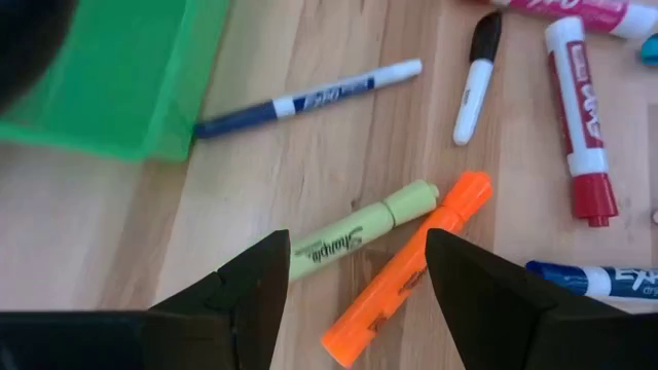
does the yellow-green marker at column 354, row 231 fall within 2.5 cm of gripper tips
True or false?

false

Along the approach direction, how far must the gripper still advance to reach the thin blue marker at column 307, row 98? I need it in cm.

9.7 cm

Which way in the onboard image, up or down, gets the tool pointing at the green bin at column 113, row 76?

up

Relative to the gripper, where exactly is the black-capped marker at column 475, row 75: left/right, above/below, ahead/behind? I need it in cm.

right: 7.3 cm / up: 5.1 cm / forward: 10.7 cm

In this picture, the red marker at column 578, row 117 is left of the gripper or right?

right

Distance from the end of the fingers to the orange marker at column 405, row 269, please. I need it in cm.

6.3 cm

need to line up on the thin blue marker at column 307, row 98, how much each way
I need it in cm.

left: 2.4 cm / up: 3.9 cm

